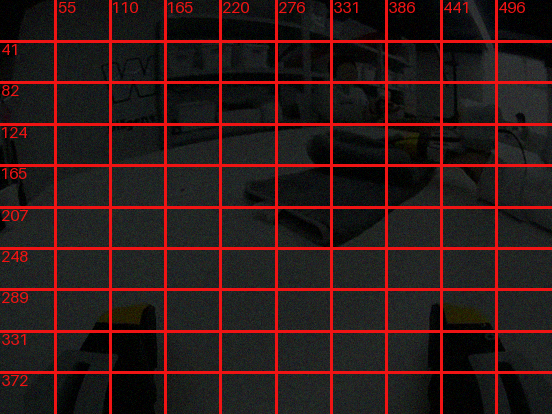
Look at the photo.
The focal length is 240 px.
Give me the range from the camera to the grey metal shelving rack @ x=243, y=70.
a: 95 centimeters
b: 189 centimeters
b: 189 centimeters
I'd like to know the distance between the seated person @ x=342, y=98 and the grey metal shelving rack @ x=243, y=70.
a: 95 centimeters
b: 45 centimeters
a: 95 centimeters
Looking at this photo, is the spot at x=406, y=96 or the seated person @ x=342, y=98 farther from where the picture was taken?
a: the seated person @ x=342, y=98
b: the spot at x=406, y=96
b: the spot at x=406, y=96
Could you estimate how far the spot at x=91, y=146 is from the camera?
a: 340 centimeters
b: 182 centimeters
b: 182 centimeters
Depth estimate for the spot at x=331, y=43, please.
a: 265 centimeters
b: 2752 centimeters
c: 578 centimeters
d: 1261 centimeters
a: 265 centimeters
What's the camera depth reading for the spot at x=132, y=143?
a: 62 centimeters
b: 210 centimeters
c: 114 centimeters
b: 210 centimeters
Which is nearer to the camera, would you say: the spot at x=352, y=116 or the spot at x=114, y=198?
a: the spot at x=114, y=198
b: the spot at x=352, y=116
a: the spot at x=114, y=198
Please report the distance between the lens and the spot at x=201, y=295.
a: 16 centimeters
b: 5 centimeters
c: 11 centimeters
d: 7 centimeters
a: 16 centimeters
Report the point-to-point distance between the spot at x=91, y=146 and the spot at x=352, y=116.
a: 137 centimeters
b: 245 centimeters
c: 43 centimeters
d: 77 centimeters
b: 245 centimeters
